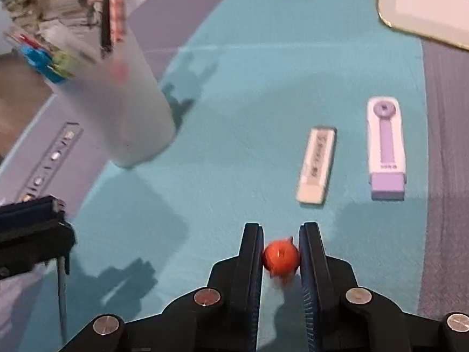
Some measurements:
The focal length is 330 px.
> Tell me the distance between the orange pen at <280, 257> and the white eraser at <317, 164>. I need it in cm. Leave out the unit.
10.4
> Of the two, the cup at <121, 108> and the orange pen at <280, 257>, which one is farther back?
cup
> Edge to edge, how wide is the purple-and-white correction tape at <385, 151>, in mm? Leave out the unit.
23
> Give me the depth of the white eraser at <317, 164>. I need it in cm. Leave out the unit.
20.8
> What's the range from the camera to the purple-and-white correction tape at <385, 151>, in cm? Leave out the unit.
19.9
